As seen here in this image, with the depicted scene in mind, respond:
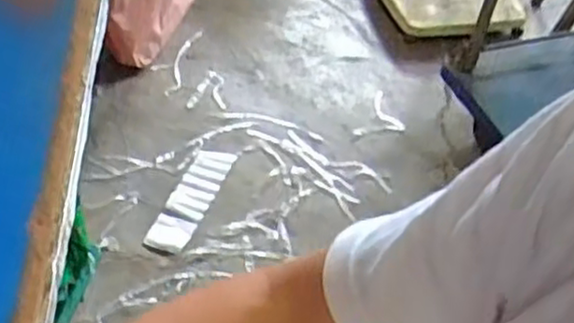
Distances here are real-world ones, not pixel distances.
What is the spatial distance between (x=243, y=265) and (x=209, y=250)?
7.6 cm

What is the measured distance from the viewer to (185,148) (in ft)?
5.40

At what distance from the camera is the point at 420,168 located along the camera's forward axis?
163.9cm

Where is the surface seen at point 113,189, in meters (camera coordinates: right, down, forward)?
(-0.382, 0.061, 1.522)

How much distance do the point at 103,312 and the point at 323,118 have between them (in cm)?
71.8

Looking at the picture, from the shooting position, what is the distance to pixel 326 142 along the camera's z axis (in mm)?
1671

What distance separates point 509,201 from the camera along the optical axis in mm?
326

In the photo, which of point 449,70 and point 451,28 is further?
point 451,28

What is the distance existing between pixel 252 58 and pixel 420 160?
50.2 centimetres

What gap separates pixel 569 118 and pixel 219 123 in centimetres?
141.7

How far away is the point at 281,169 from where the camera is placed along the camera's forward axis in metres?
1.60

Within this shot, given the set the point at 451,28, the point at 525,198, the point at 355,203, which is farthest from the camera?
the point at 451,28

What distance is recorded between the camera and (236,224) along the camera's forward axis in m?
1.49

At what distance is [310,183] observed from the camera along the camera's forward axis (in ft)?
5.18

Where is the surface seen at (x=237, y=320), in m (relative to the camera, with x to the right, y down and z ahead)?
(-0.029, 0.093, 0.410)

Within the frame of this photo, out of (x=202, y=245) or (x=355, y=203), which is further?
(x=355, y=203)

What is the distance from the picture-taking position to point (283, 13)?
6.521 ft

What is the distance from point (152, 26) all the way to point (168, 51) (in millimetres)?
80

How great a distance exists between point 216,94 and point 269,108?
5.73 inches

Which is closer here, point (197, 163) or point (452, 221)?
point (452, 221)

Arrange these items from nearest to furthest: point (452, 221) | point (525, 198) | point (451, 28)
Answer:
point (525, 198) → point (452, 221) → point (451, 28)

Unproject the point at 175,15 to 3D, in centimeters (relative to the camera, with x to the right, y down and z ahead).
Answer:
(-30.2, -39.0, 189.8)

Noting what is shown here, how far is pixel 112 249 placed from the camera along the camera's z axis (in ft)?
4.59
